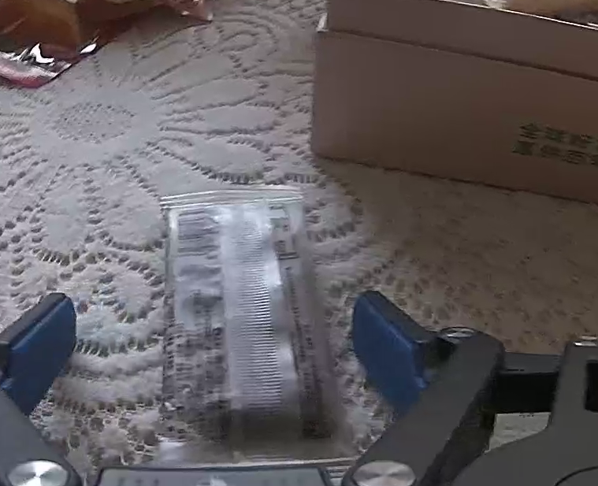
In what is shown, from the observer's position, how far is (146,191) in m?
0.204

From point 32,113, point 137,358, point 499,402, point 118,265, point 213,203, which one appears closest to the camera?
point 499,402

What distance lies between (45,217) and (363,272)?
110mm

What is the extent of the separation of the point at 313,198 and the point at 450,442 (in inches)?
5.59

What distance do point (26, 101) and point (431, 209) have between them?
7.31 inches

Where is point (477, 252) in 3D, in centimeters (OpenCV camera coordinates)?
(5.9, 0.4, 18.9)

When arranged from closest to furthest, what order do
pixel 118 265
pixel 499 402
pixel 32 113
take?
1. pixel 499 402
2. pixel 118 265
3. pixel 32 113

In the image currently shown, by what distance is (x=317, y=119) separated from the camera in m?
0.209

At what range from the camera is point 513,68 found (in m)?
0.179

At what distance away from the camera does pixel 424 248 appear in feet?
0.624

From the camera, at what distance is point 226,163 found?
0.218 metres

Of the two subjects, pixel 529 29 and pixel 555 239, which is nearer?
pixel 529 29

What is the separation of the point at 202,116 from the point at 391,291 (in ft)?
0.379

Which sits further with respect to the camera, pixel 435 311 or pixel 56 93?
pixel 56 93

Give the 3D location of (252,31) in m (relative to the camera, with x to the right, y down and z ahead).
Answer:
(-0.023, -0.112, 0.298)

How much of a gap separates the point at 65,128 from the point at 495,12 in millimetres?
175

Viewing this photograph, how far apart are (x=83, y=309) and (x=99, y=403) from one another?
0.109ft

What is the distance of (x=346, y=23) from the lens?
18.2 cm

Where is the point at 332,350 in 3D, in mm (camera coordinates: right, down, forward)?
(10, 30, 161)

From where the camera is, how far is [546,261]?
0.187 meters

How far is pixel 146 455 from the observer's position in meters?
0.135

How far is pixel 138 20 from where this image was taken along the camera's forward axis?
30.7cm
